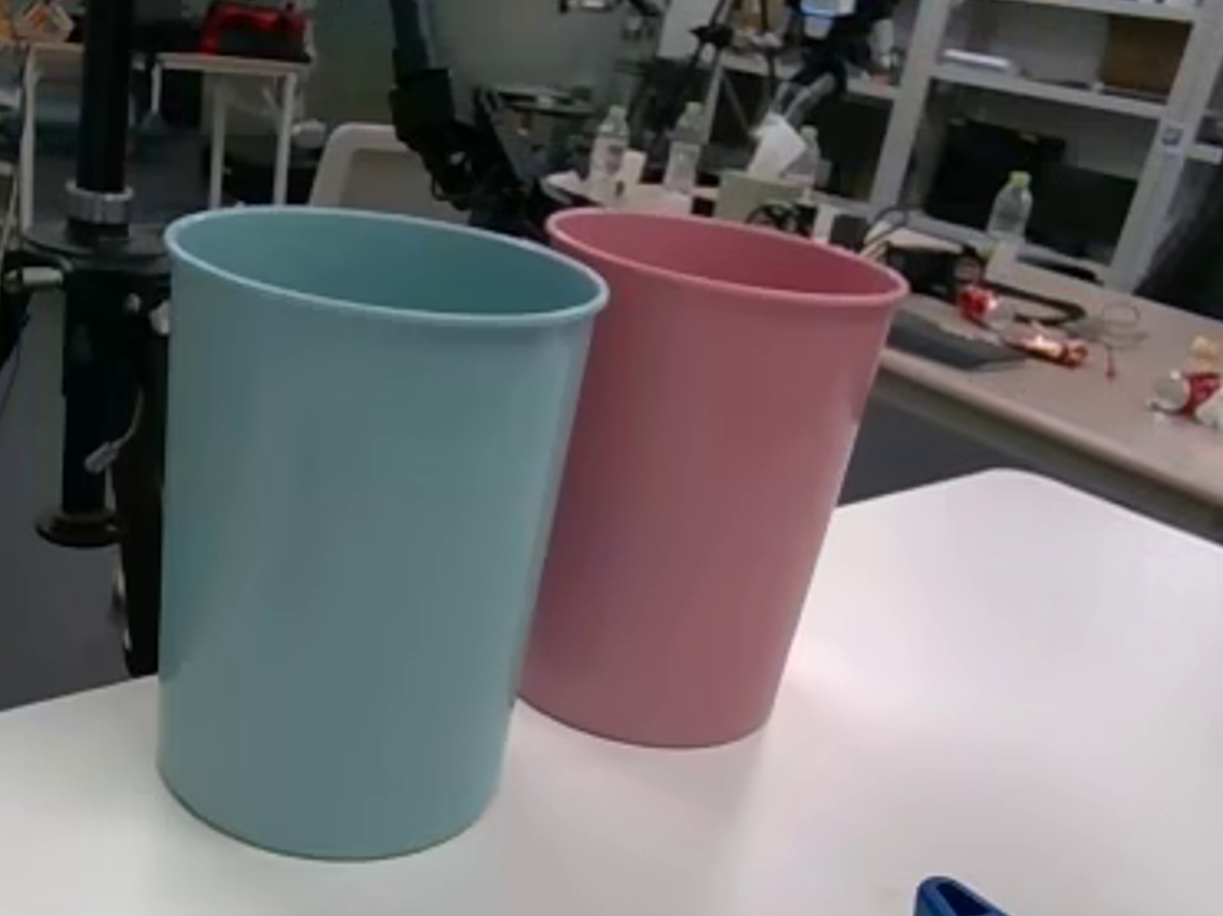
<question>How wide is the light blue bin @ [360, 472], so I know how far to open the claw? Answer in centimetres. Tell me briefly.</question>
<answer>About 14.2 centimeters.</answer>
<question>Give me the longest visible dimension of the light blue bin @ [360, 472]. Answer in centimetres. Tell me briefly.</question>
<answer>Somewhere around 26.6 centimeters.</answer>
<question>Which one's further back, the pink bin @ [716, 413] or the light blue bin @ [360, 472]? Tell me briefly.</question>
<answer>The pink bin is deeper.</answer>
<question>Give me the direct distance from the pink bin @ [716, 413] to the light blue bin @ [360, 472]. Answer in centimetres. Tell me briefly.</question>
<answer>Straight line: 18.1 centimeters.</answer>
